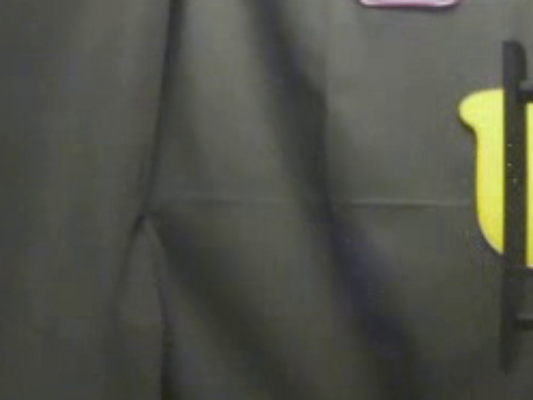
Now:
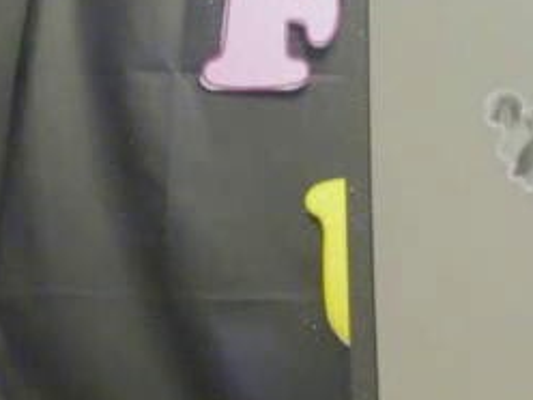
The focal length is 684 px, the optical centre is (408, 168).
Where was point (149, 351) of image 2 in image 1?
[306, 257]
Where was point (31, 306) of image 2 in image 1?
[188, 214]
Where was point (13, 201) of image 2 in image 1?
[172, 113]
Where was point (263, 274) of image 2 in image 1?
[418, 180]
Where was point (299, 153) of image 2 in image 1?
[455, 65]
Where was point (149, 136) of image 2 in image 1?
[307, 48]
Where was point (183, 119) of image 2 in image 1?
[340, 32]
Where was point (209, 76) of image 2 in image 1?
out of view
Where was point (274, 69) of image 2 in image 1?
out of view
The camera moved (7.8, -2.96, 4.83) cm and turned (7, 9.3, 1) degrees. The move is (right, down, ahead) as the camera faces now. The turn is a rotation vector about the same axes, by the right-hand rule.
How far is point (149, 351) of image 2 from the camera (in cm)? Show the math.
Same point in image 1: (306, 257)
Lens distortion: too large to triangulate
Depth by eye ~ 107.9 cm
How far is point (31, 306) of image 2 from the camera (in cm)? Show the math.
Same point in image 1: (188, 214)
Lens distortion: too large to triangulate
Depth by eye ~ 105.6 cm
